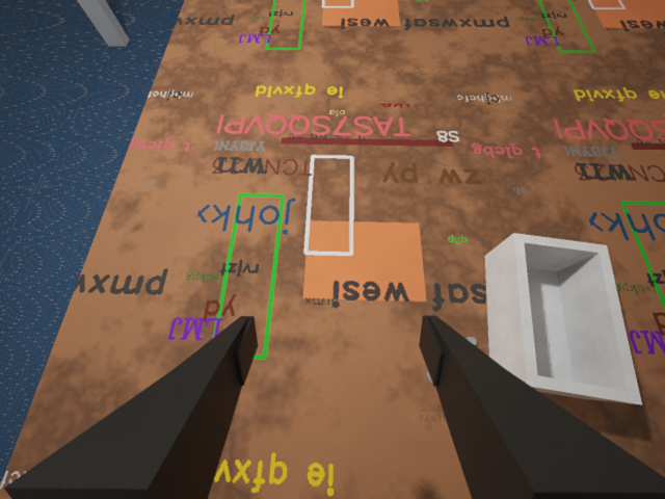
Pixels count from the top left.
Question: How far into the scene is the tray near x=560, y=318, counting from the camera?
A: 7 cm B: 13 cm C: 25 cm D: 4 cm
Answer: C

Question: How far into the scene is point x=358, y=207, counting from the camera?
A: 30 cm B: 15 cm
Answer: A

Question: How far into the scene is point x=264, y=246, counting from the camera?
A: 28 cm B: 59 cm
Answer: A

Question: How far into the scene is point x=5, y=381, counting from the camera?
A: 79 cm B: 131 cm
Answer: A

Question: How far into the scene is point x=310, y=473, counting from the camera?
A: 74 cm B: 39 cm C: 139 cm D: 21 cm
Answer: D

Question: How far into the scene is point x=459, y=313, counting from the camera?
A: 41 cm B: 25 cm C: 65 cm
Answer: B

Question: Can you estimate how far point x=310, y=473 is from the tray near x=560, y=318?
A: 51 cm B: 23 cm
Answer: B

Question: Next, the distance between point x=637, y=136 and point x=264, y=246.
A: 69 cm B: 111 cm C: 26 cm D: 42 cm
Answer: D

